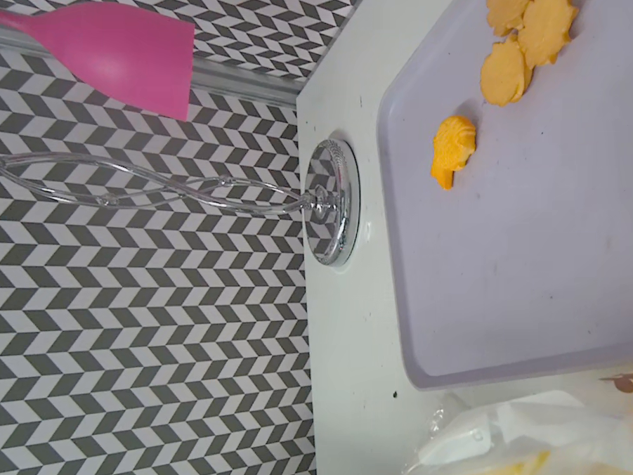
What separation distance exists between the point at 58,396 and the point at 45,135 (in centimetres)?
30.5

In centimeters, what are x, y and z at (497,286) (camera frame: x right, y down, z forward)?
(12.4, 3.1, 30.5)

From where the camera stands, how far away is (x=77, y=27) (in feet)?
1.617

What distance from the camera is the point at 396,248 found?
0.440 meters

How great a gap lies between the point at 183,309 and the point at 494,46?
1.887 ft

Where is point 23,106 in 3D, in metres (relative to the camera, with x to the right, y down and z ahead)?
(-0.334, -0.143, 0.733)

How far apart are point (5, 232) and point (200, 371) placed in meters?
0.269

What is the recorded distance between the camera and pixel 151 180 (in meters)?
0.765

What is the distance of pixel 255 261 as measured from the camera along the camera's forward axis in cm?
79.1

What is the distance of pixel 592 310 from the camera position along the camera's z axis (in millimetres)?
229

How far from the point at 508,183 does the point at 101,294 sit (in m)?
0.588

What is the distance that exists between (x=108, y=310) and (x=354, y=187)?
1.245ft

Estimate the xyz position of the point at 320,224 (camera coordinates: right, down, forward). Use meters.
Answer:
(0.012, -0.014, 0.622)

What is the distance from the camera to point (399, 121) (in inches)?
17.75

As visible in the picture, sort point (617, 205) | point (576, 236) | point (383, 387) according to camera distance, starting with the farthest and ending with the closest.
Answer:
point (383, 387)
point (576, 236)
point (617, 205)

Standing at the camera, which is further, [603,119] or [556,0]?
[556,0]

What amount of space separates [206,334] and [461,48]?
0.545 m

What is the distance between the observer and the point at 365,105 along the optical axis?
541 millimetres

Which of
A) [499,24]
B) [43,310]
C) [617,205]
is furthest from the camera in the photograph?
[43,310]

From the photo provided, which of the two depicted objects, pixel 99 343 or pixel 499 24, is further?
pixel 99 343

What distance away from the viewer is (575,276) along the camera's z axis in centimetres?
24.2

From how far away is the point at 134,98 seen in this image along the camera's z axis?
518mm

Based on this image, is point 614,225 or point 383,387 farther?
point 383,387
